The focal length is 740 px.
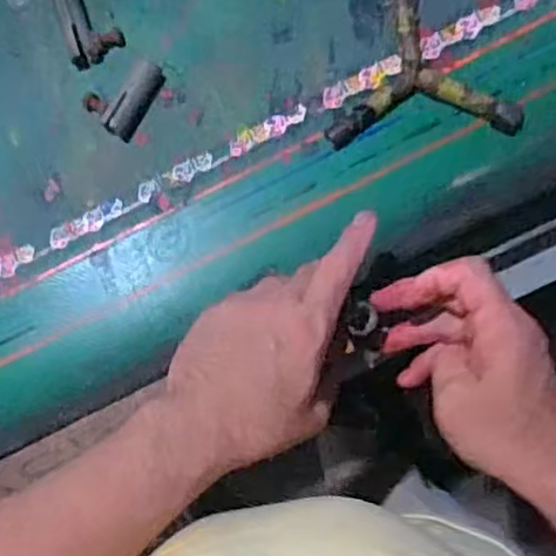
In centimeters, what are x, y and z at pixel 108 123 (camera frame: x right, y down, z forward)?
(-12.7, -11.4, 55.3)

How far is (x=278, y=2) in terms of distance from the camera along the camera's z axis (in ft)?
1.916

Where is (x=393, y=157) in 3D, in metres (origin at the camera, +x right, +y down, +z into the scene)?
(0.082, -0.086, 0.563)

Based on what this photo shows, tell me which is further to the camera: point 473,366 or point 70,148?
point 70,148

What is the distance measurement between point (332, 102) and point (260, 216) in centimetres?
9.8

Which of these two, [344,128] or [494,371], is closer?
[494,371]

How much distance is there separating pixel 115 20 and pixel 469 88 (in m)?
0.267

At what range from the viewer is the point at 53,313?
55.9 centimetres

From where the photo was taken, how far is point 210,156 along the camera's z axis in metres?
0.569

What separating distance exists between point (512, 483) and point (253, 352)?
164mm

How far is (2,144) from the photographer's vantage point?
569 millimetres

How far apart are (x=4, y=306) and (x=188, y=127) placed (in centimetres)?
19.9

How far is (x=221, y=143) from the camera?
0.570 m

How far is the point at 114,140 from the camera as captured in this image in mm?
566

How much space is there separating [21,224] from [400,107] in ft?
0.973

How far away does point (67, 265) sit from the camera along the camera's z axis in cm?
56.1

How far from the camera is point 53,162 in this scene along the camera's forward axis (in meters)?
0.567

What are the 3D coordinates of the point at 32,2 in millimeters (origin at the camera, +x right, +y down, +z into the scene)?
(-193, -214, 581)

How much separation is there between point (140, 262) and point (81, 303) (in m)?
0.056

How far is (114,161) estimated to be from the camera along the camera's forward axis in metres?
0.566
